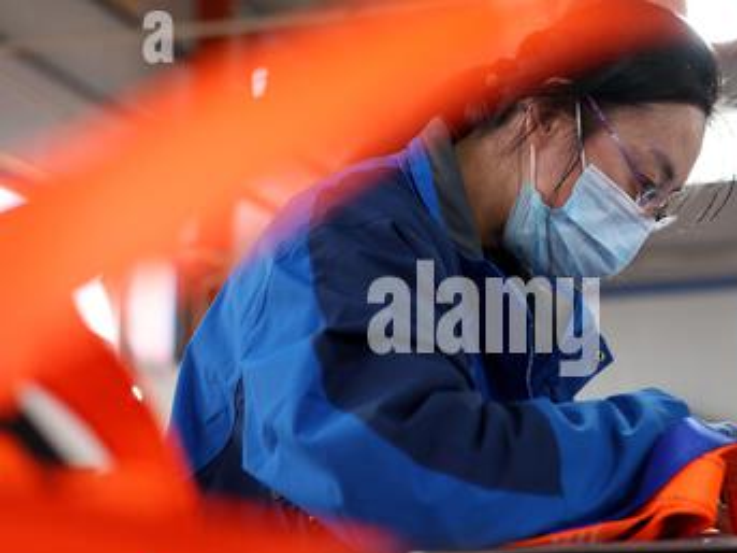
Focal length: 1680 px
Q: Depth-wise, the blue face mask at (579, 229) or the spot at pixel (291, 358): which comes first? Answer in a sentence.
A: The nearer one is the spot at pixel (291, 358).
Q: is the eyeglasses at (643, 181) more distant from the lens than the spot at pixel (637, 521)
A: Yes
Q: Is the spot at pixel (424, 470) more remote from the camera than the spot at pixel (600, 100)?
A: No
